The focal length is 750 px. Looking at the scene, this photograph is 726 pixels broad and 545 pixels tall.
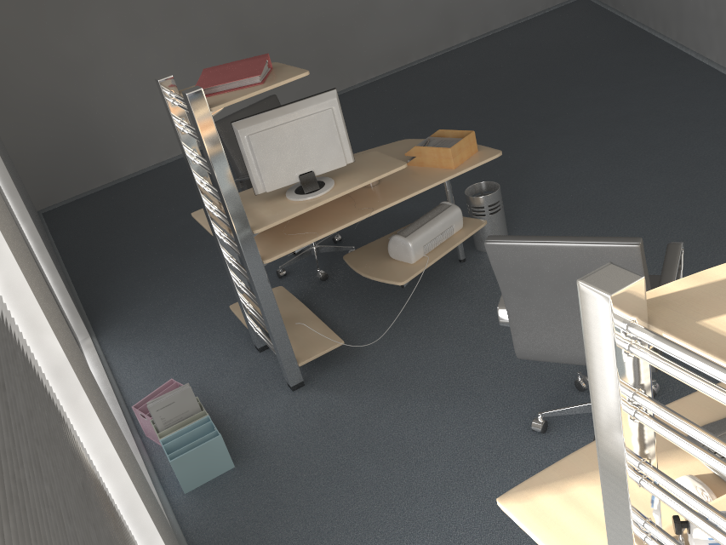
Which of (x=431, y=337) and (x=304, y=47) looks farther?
(x=304, y=47)

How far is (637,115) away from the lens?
582 centimetres

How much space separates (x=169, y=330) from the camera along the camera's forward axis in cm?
464

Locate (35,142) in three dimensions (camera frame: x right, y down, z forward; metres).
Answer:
(-3.10, -1.23, 7.07)

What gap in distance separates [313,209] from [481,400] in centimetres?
127

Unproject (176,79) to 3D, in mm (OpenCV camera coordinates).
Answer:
(-1861, -1924, 7497)

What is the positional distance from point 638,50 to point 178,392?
5.70 metres

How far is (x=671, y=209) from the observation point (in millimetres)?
4472

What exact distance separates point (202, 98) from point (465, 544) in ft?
6.64

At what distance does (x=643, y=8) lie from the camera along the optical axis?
25.2 feet

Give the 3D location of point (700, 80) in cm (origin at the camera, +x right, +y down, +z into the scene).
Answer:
(271, -154, 613)

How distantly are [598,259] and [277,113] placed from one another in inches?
69.3

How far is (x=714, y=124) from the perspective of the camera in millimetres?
5343

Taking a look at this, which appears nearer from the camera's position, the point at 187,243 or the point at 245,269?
the point at 245,269

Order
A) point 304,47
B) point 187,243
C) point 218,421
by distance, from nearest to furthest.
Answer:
point 218,421, point 187,243, point 304,47

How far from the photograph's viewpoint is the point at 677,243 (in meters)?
2.67

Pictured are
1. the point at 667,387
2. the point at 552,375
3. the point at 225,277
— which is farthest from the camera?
the point at 225,277

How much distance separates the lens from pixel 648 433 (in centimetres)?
131

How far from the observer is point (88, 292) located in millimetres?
5422

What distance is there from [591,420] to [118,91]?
5.81 m

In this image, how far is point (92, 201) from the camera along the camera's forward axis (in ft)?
23.7

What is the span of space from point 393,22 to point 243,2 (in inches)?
69.2
